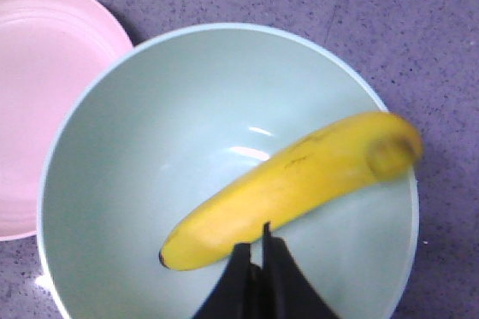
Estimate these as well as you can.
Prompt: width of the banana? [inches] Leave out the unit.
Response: 1.5

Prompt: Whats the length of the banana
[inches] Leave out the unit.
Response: 6.6

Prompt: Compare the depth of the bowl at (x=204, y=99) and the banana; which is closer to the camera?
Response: banana

